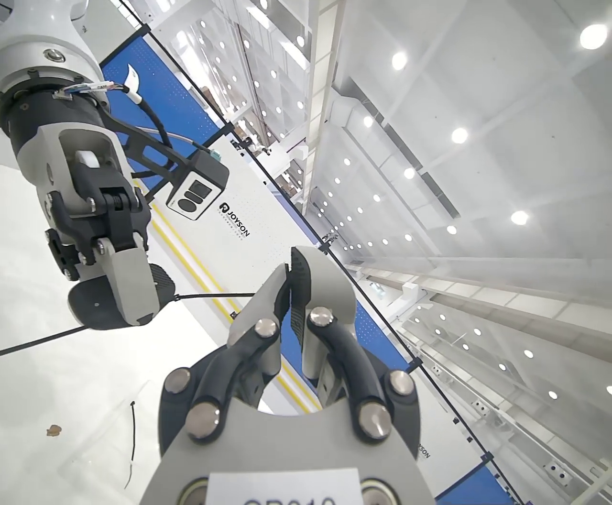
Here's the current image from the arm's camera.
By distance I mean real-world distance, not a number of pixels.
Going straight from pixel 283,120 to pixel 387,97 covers 113 inches.
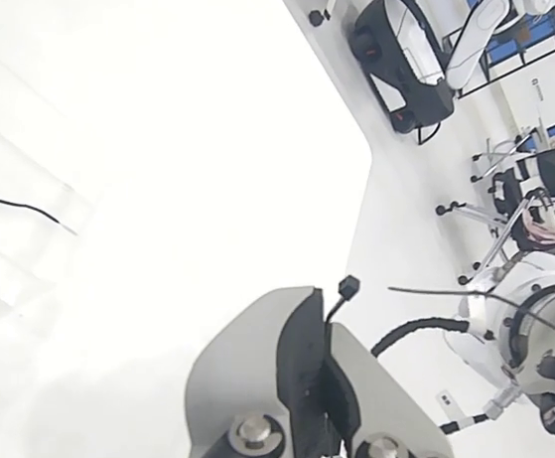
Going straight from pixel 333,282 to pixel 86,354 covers 12 inches.
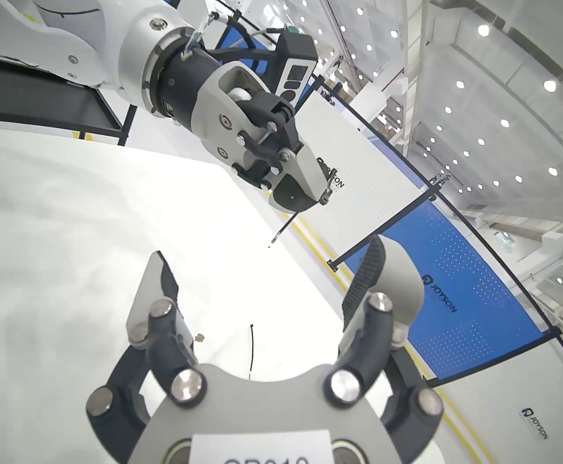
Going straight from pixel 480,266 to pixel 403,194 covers 29 inches.
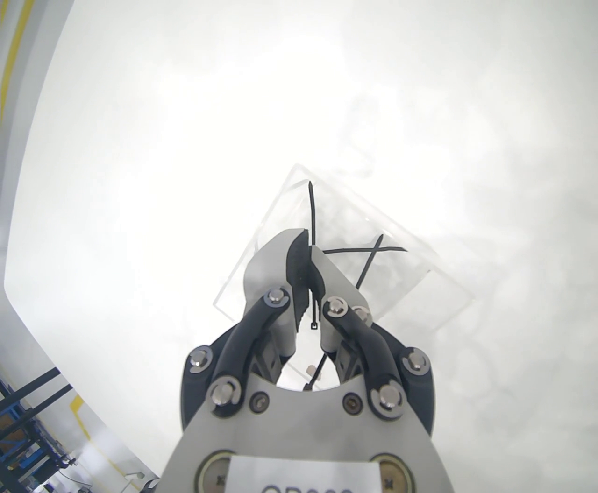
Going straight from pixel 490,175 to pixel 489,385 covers 5 inches.
